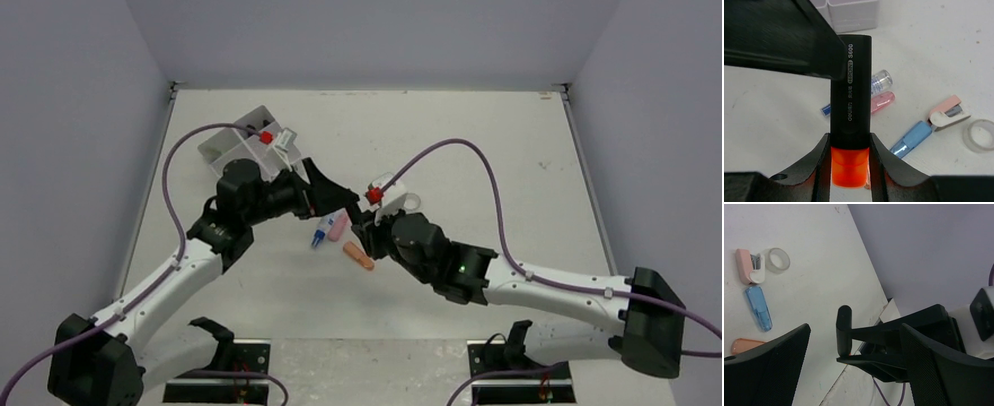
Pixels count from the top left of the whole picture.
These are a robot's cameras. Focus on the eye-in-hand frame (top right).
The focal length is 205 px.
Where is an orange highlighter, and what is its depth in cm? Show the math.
Position in the image: (850, 167)
Edge pixels: (848, 187), (852, 34)
Apparent size = sqrt((852 - 848)**2 + (187 - 34)**2) = 153 px
Real size ~ 10.1 cm
Distance = focal length * real size / apparent size = 205 * 10.1 / 153 = 13.5 cm
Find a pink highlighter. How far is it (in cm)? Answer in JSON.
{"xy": [883, 101], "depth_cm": 34.7}
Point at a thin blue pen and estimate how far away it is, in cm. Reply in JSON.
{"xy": [824, 108], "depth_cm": 34.5}
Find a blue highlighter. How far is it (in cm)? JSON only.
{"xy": [911, 139], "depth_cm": 31.5}
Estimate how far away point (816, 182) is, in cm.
7.3
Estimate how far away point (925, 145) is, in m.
0.324
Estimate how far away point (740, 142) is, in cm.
35.8
